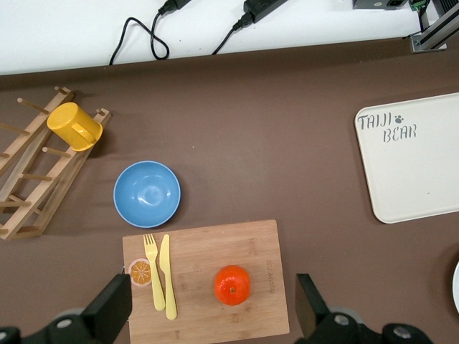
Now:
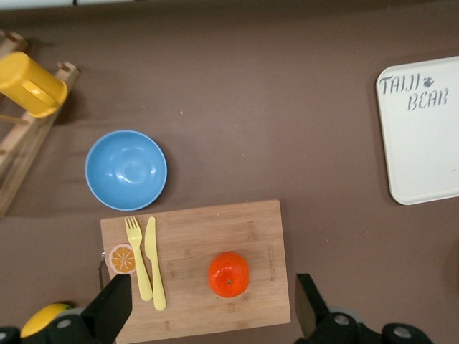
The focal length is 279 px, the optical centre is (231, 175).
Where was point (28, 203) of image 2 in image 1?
[62, 223]
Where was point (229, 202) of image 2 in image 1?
[232, 222]
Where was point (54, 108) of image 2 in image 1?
[91, 144]
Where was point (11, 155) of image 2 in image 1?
[55, 181]
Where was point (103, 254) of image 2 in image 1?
[123, 268]
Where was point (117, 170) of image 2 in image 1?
[139, 194]
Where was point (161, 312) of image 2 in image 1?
[172, 321]
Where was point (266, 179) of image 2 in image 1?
[264, 202]
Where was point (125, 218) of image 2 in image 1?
[144, 236]
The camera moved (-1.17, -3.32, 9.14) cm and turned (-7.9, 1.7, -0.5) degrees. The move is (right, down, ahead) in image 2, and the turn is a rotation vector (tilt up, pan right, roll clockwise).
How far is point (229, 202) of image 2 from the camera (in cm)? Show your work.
In image 1: (232, 222)
Lens distortion: small
With the camera's turn undone = (232, 222) rotated by (7.9, -1.7, 0.5) degrees = (224, 183)
Parallax in y = 183 - 202 = -19 px
Pixels from centre = 183 - 175 = 8 px
Depth = (focal length × move down - pixels from centre × move ahead) / parallax = (279 × (-3.32) - 8 × 9.14) / (-19) = (-926.28 - 73.12) / (-19) = -999.4 / (-19) = 52.6 cm
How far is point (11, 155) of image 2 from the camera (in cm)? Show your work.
In image 1: (55, 181)
Lens distortion: small
With the camera's turn undone = (55, 181) rotated by (7.9, -1.7, 0.5) degrees = (42, 140)
Parallax in x = 42 - 11 = 31 px
Pixels from centre = 42 - 231 = -189 px
Depth = (focal length × move right - pixels from centre × move ahead) / parallax = (279 × (-1.17) - (-189) × 9.14) / 31 = (-326.43 - (-1727.46)) / 31 = 1401.03 / 31 = 45.2 cm
